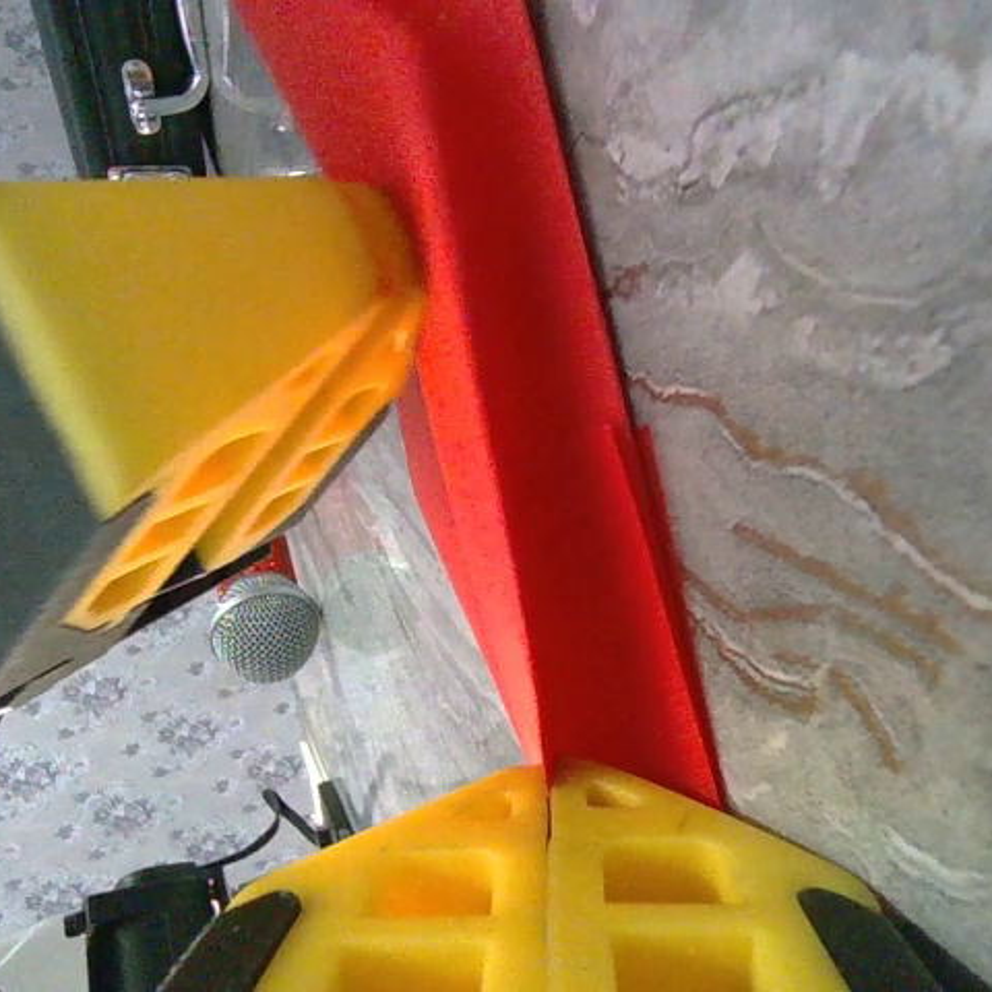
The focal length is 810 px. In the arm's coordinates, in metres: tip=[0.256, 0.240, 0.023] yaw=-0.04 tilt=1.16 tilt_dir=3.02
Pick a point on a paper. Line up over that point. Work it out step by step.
Paper: at (517, 414)
Spot straight below the gripper: (642, 772)
Error right in the picture: about -0.008 m
Error up in the picture: about 0.044 m
Picture right, in the arm's axes = (cos(yaw), sin(yaw)) = (cos(-0.04), sin(-0.04)) = (0.999, -0.040)
Picture up, in the arm's axes = (-sin(yaw), cos(yaw)) = (0.040, 0.999)
Move = error right * picture right + error up * picture up = -0.008 * (0.999, -0.040) + 0.044 * (0.040, 0.999) = (-0.006, 0.044) m
Target = tip + move = (0.256, 0.240) + (-0.006, 0.044) = (0.250, 0.284) m
Length of the move = sqrt((-0.006)^2 + 0.044^2) = 0.044 m
Lined up already (within 0.02 m)? 0.044 >= 0.02, so no
